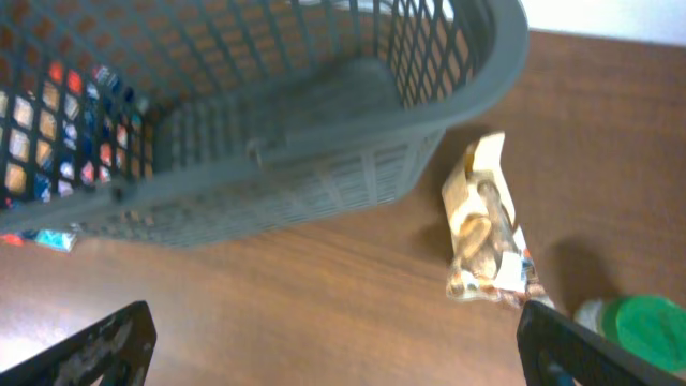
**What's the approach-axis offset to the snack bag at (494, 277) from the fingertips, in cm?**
24 centimetres.

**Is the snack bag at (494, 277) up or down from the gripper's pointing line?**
Down.

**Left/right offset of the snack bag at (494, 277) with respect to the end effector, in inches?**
7 inches to the right.

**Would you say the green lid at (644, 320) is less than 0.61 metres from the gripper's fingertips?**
Yes.

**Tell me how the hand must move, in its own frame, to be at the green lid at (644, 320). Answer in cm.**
28 centimetres to the right, 17 centimetres down and 17 centimetres forward.

